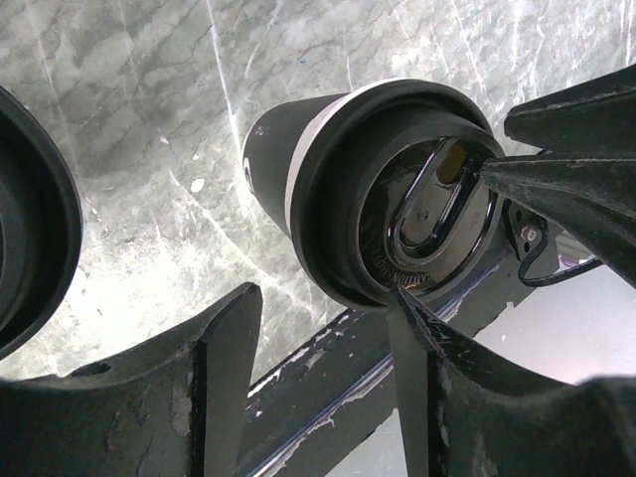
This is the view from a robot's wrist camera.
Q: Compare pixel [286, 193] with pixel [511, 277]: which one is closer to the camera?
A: Pixel [286, 193]
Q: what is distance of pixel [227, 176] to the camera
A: 24 cm
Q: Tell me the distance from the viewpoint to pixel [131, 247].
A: 23 cm
